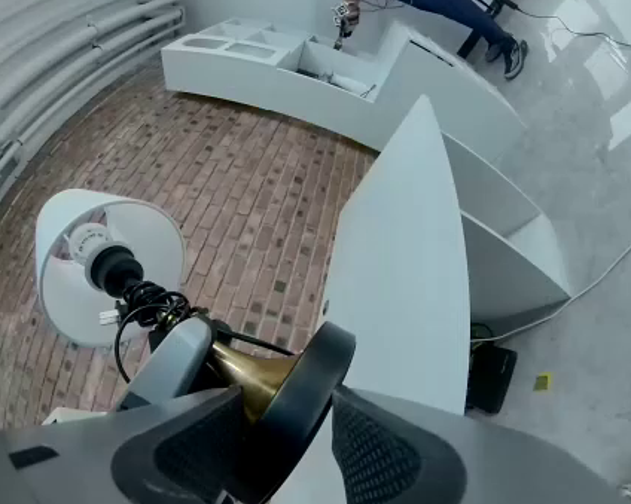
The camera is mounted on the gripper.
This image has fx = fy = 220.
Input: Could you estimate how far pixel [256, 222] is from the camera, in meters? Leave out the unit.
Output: 0.909
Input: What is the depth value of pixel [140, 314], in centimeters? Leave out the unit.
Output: 15.3
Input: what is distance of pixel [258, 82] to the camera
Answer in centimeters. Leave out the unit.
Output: 102.8
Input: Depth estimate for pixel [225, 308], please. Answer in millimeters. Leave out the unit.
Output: 725
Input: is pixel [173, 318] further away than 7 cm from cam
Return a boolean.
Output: True
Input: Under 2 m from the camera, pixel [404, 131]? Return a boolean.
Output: True
